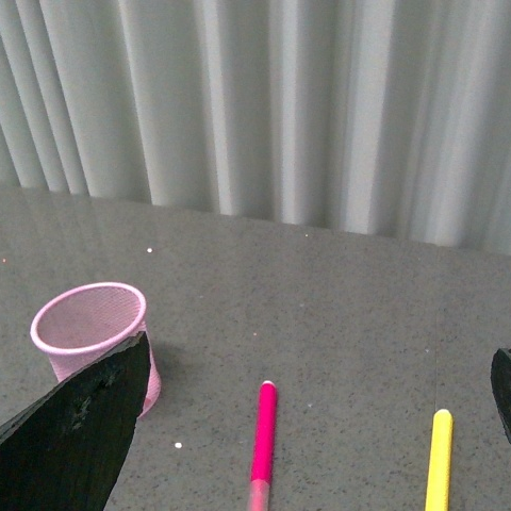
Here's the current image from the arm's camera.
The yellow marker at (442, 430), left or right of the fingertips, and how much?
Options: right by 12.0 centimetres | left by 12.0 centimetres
right by 12.0 centimetres
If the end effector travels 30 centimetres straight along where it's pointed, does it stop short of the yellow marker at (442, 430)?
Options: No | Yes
No
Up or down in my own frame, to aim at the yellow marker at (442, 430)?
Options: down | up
down
